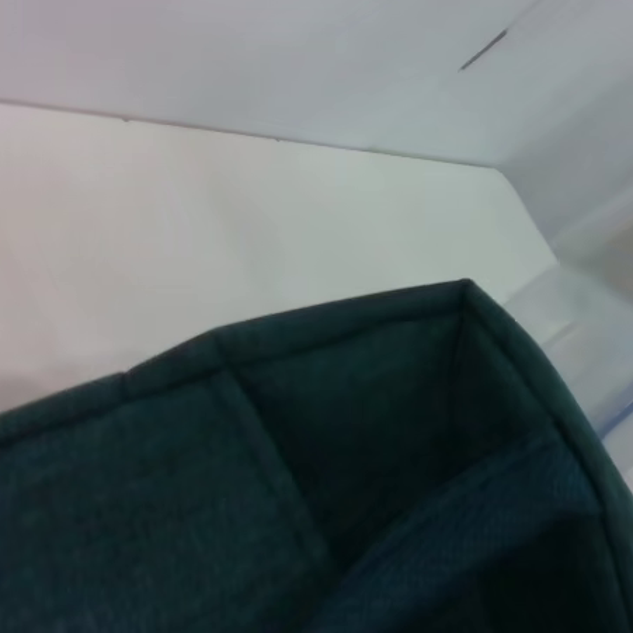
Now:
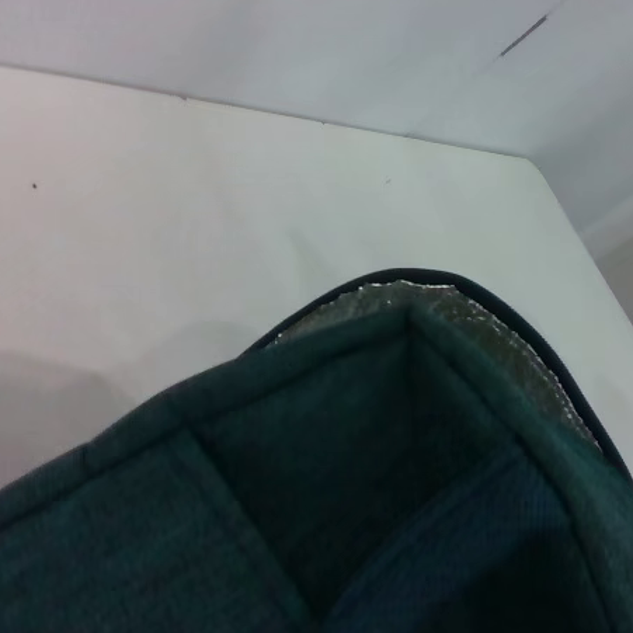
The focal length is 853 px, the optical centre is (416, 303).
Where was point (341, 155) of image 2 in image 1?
[298, 171]
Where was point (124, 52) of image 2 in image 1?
[57, 72]
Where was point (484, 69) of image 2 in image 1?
[447, 82]
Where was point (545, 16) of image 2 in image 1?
[506, 29]
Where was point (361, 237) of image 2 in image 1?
[317, 258]
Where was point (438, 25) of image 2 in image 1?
[395, 40]
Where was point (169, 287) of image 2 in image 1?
[102, 321]
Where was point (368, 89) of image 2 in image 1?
[325, 103]
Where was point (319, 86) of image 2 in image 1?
[272, 101]
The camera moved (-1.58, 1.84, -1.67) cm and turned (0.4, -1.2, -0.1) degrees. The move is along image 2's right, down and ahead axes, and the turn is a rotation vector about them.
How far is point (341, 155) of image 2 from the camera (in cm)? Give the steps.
Same point in image 1: (298, 171)
Lens distortion: small
With the camera's turn undone = (298, 171) rotated by (-0.4, 1.2, 0.1) degrees = (316, 177)
Disparity in x = 316 − 341 = -25 px
Pixels from centre = 316 − 416 = -100 px
Depth = (focal length × move right − pixels from centre × move ahead) ÷ disparity = (853 × (-1.58) − (-100) × (-1.67)) ÷ (-25) = (-1347.74 − 167) ÷ (-25) = -1514.74 ÷ (-25) = 60.6 cm
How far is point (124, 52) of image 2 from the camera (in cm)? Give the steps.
Same point in image 1: (57, 72)
Lens distortion: small
With the camera's turn undone = (57, 72) rotated by (-0.4, 1.2, 0.1) degrees = (79, 80)
Disparity in x = 79 − 124 = -45 px
Pixels from centre = 79 − 416 = -337 px
Depth = (focal length × move right − pixels from centre × move ahead) ÷ disparity = (853 × (-1.58) − (-337) × (-1.67)) ÷ (-45) = (-1347.74 − 562.79) ÷ (-45) = -1910.53 ÷ (-45) = 42.5 cm
